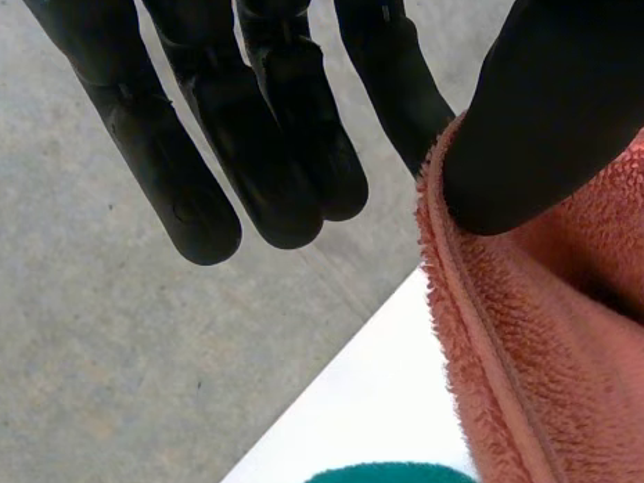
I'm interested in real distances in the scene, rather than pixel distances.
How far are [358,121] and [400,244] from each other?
0.17 metres

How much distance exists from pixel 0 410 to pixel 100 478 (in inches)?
5.03

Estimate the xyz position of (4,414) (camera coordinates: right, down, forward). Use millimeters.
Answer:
(-334, 183, 584)

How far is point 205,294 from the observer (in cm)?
65.3

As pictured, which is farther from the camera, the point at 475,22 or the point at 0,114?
the point at 475,22

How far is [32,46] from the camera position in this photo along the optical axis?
610 millimetres

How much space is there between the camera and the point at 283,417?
26.00 inches

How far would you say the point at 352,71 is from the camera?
0.73m

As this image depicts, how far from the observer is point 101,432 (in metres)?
0.61

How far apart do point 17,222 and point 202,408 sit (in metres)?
0.29

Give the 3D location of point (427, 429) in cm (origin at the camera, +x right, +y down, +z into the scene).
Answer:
(8.2, 14.7, 41.6)

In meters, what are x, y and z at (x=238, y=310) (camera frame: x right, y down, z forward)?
(-0.100, 0.084, 0.664)

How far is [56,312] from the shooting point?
0.60 m

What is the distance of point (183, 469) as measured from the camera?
63.5cm

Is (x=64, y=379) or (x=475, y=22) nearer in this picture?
(x=64, y=379)

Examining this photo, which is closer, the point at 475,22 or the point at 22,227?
the point at 22,227

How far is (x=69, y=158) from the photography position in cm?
61.5

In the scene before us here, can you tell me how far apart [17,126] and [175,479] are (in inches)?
16.95

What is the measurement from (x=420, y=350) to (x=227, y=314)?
0.25m

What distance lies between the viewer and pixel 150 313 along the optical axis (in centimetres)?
63.3

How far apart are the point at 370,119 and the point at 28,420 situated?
1.764 feet
